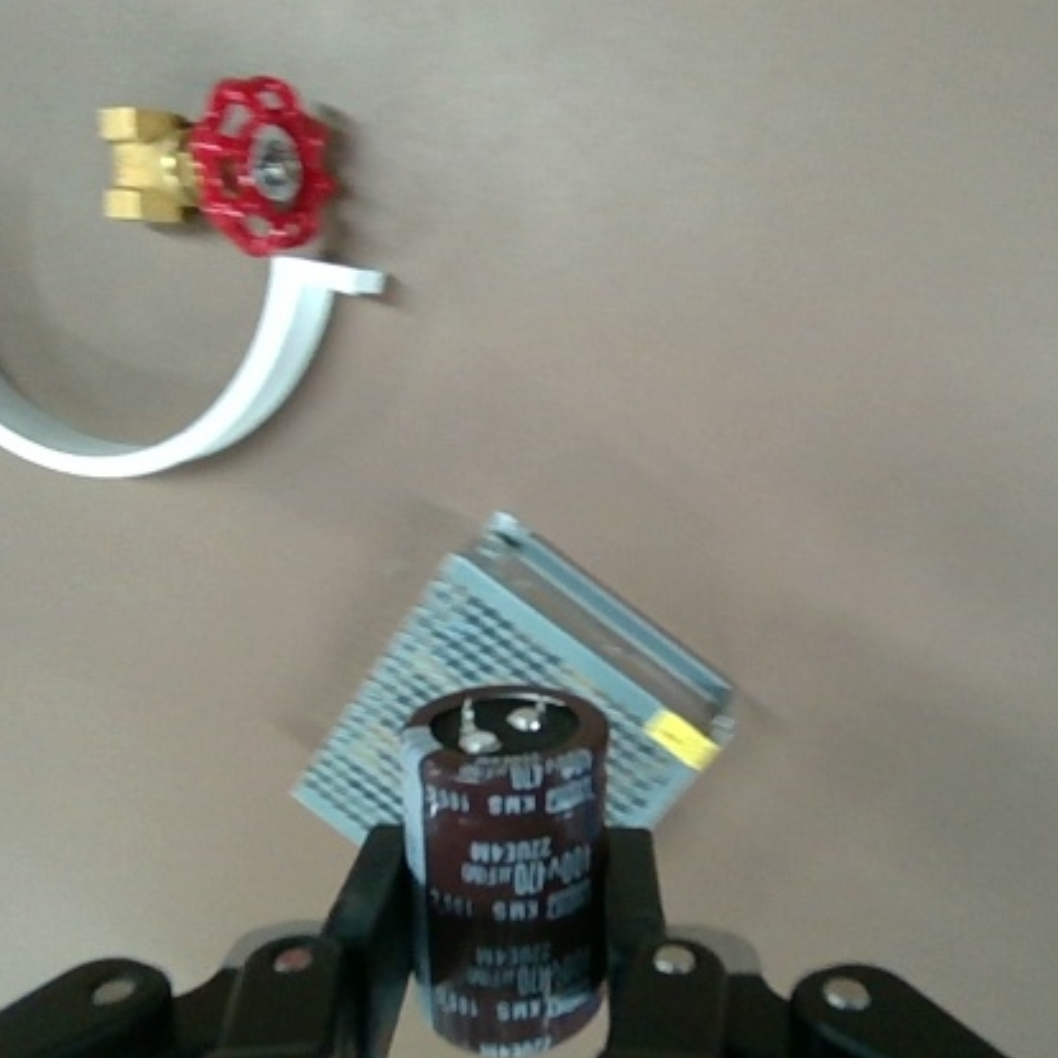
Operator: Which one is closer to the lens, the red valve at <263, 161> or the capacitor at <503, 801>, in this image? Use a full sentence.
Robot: From the camera's viewpoint, the closer of the red valve at <263, 161> and the capacitor at <503, 801> is the capacitor.
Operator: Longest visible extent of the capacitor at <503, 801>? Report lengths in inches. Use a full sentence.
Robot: Measured along its longest side, the capacitor at <503, 801> is about 2 inches.
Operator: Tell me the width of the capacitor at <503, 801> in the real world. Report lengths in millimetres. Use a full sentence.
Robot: Side to side, the width of the capacitor at <503, 801> is about 27 millimetres.
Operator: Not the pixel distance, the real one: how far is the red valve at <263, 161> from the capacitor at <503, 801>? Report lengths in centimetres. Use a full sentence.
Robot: The actual distance between the red valve at <263, 161> and the capacitor at <503, 801> is close to 23 centimetres.
